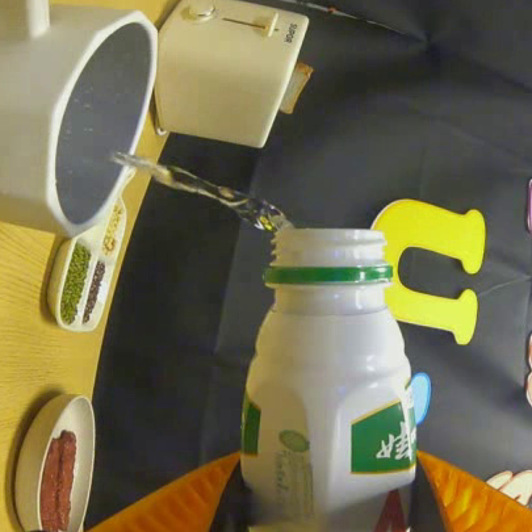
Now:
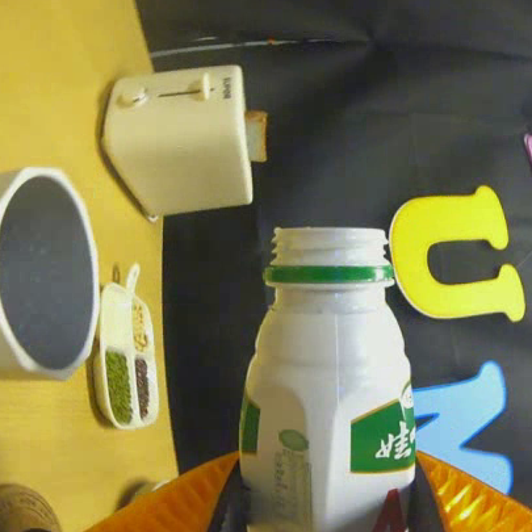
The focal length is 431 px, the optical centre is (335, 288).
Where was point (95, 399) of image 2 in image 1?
[47, 288]
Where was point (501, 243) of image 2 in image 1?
[472, 268]
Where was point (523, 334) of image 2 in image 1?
[462, 358]
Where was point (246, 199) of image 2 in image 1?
[258, 142]
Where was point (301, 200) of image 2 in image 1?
[303, 162]
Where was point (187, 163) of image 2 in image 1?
[220, 90]
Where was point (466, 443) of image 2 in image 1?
hidden
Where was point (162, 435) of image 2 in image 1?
[93, 347]
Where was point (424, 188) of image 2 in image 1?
[421, 193]
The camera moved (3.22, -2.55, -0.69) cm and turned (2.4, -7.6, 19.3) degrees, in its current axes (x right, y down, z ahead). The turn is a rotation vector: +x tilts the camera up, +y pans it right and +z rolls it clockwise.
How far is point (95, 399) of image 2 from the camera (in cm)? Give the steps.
Match in image 1: (47, 288)
Lens distortion: too large to triangulate
Estimated depth ~ 37.9 cm
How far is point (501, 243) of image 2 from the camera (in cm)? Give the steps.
Match in image 1: (472, 268)
Lens distortion: too large to triangulate
Estimated depth ~ 100.2 cm
